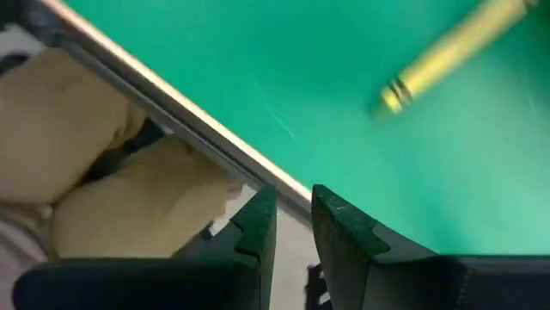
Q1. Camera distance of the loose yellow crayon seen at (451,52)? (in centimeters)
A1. Somewhere near 12.9cm.

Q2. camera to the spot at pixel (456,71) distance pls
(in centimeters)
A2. Approximately 13.9cm.

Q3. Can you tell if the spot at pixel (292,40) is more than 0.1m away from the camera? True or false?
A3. True

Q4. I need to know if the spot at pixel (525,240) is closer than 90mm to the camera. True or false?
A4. False

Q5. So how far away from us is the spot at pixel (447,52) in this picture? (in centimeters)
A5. The depth is 13.0cm.

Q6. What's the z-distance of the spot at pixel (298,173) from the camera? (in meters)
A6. Estimated at 0.187m.

